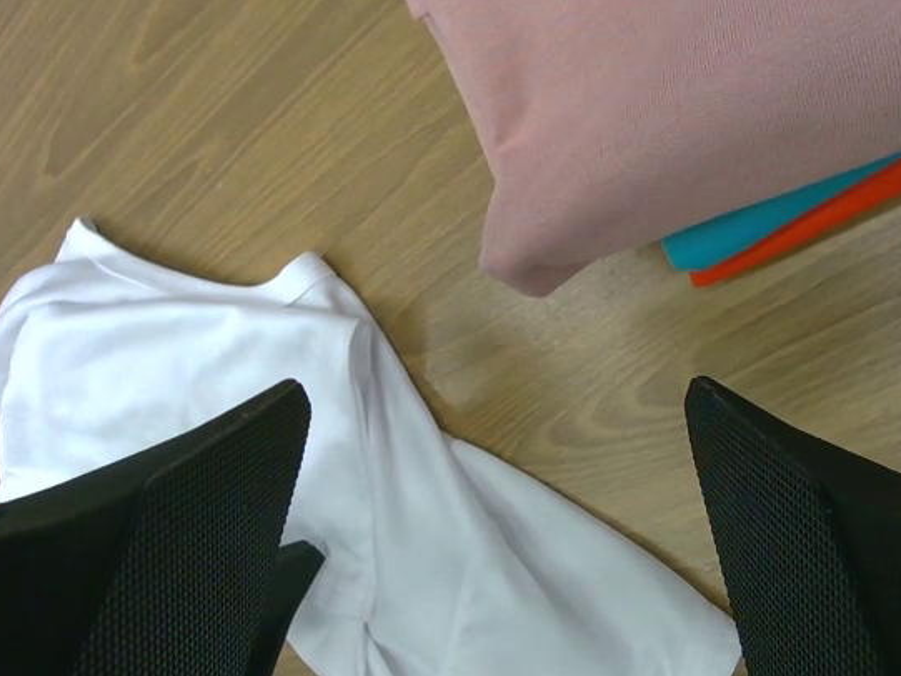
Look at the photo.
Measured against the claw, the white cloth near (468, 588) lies left.
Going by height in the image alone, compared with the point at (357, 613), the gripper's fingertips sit higher.
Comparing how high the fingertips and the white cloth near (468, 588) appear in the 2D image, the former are higher.
